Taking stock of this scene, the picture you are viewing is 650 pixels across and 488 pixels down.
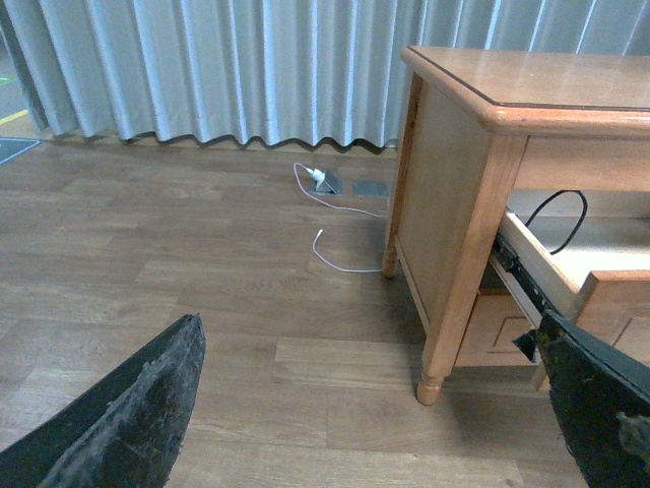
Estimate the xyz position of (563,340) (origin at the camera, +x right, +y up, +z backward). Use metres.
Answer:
(0.052, -0.020, -0.087)

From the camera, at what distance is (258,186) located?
1412mm

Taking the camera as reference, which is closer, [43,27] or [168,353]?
[168,353]

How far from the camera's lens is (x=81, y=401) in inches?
2.67

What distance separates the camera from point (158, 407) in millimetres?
77

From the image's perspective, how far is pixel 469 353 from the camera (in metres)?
0.611

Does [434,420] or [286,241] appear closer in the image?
[434,420]

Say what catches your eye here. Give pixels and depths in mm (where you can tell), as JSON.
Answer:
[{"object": "white cable", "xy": [342, 269]}, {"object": "wooden floor", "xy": [204, 286], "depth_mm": 957}]

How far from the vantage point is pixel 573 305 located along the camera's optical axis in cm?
35.5

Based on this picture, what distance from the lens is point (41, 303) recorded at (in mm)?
885

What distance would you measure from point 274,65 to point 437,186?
1163 millimetres

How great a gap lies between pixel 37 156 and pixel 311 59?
113.2 centimetres

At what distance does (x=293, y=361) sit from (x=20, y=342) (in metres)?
0.541

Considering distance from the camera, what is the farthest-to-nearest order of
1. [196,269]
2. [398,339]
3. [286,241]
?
[286,241]
[196,269]
[398,339]

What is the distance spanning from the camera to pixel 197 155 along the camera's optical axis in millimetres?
1647

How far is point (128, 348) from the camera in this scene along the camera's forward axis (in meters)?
0.790

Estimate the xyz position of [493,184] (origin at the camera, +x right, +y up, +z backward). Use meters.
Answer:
(0.184, 0.071, -0.441)

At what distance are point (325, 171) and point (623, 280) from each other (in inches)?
47.52
